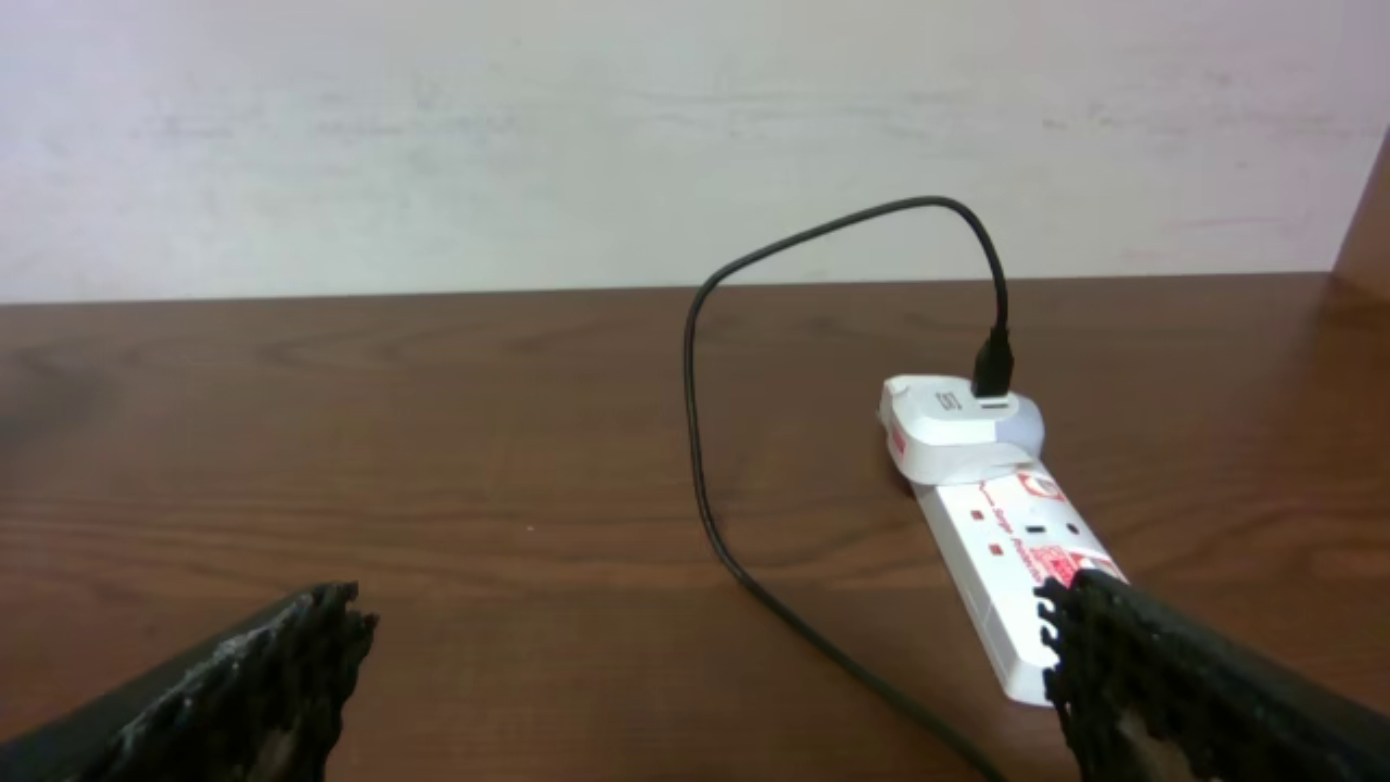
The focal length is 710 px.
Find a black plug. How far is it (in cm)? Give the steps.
Position in the image: (991, 379)
Opposite edges: (988, 396), (1000, 329)
Apparent span = sqrt((1000 - 988)^2 + (396 - 329)^2) = 68 px
True span: about 3.5 cm
Depth = focal length * true span / apparent span = 710 * 3.5 / 68 = 36.5 cm
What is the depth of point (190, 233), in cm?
59.5
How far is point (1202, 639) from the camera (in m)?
0.072
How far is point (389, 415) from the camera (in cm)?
45.3
